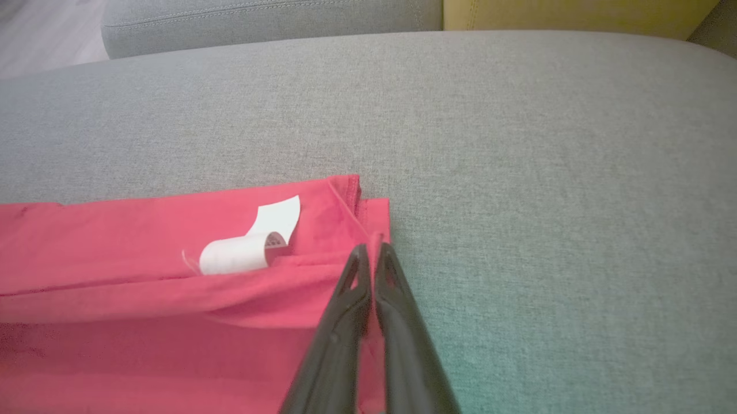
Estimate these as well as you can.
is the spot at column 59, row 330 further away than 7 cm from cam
yep
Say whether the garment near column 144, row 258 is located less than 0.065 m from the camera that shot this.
nope
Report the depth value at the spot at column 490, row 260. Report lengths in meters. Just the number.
0.157
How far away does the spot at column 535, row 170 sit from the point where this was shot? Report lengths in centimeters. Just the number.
17.8
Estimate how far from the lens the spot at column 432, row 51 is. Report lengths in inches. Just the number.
9.8
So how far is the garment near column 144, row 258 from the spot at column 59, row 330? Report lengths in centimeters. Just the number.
6.6
